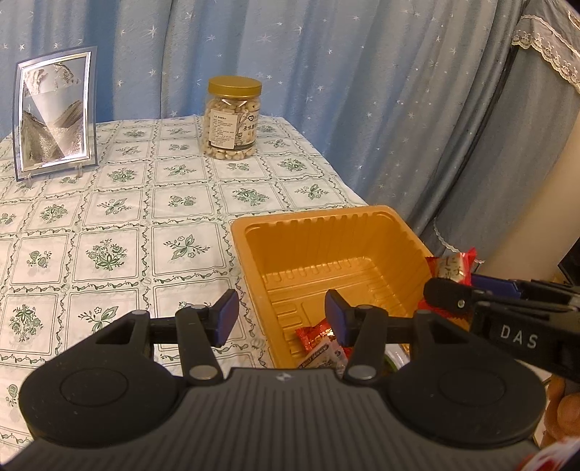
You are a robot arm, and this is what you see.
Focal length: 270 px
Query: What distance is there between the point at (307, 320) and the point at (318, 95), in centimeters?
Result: About 73.4 centimeters.
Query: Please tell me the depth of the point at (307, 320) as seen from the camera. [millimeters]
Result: 265 millimeters or so.
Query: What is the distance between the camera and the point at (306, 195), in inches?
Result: About 16.7 inches.
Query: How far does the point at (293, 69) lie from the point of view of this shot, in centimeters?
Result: Close to 63.9 centimeters.
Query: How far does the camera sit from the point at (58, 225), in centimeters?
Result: Depth: 27.1 centimeters.
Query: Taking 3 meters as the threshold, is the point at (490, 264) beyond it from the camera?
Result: no
